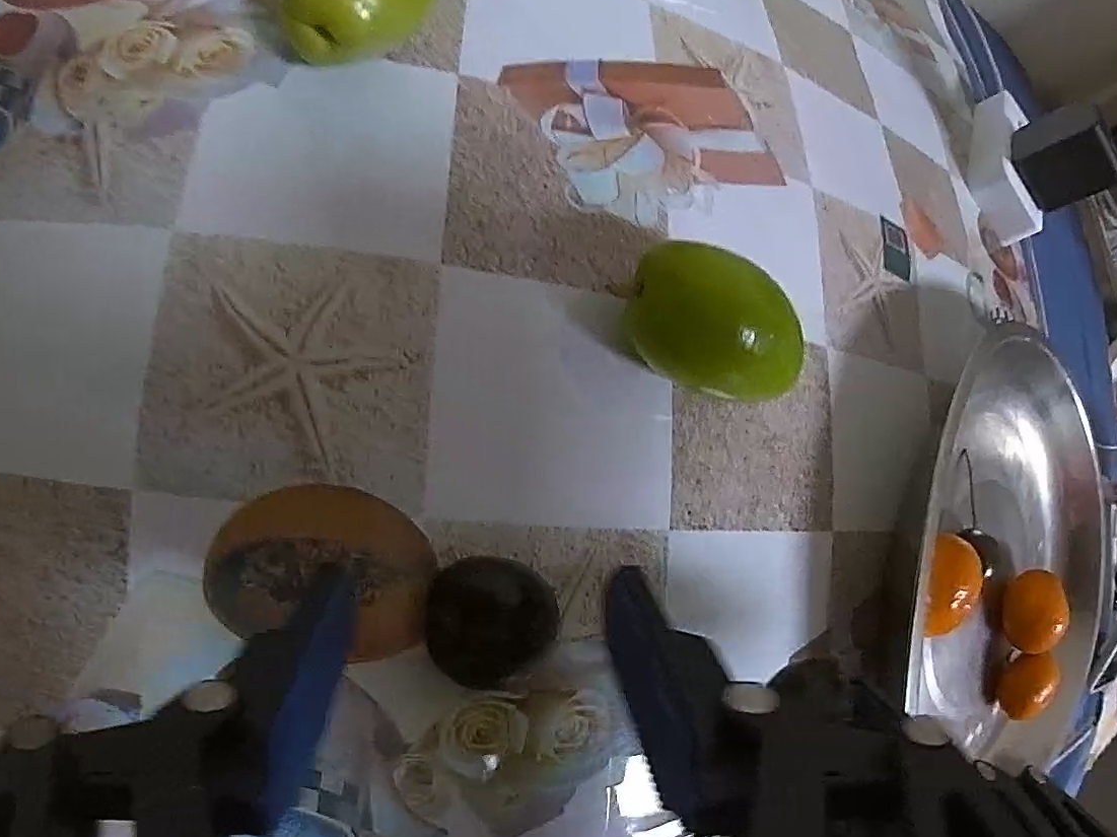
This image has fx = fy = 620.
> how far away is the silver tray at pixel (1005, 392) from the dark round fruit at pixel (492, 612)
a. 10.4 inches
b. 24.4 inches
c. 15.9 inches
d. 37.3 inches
a
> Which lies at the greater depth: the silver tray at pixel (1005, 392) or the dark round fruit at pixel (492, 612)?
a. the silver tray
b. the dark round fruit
a
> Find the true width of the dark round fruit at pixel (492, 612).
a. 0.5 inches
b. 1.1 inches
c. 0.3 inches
b
